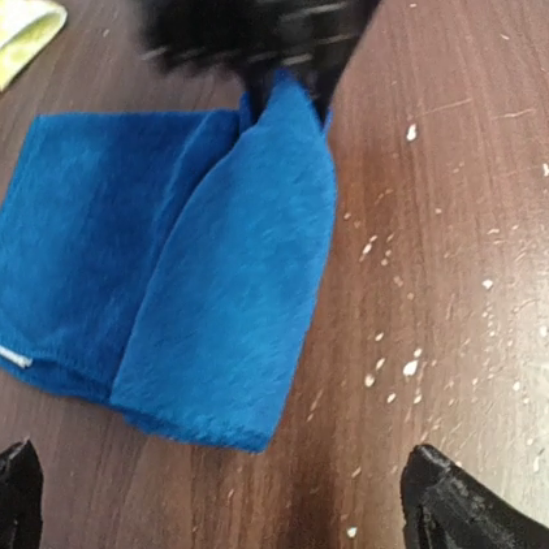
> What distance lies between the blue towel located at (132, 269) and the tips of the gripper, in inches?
4.4 in.
